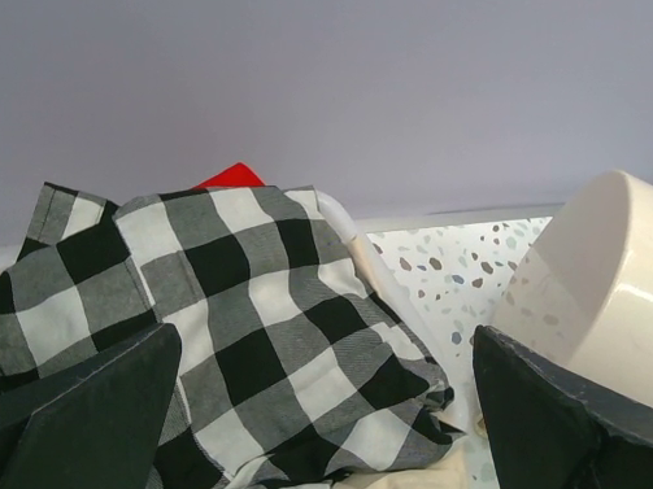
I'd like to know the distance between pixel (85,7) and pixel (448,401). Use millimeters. 384
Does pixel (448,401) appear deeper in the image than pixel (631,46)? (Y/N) N
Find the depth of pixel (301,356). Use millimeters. 357
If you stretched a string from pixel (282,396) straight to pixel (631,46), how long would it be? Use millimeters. 510
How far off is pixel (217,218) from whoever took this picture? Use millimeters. 383
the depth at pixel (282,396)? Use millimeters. 343
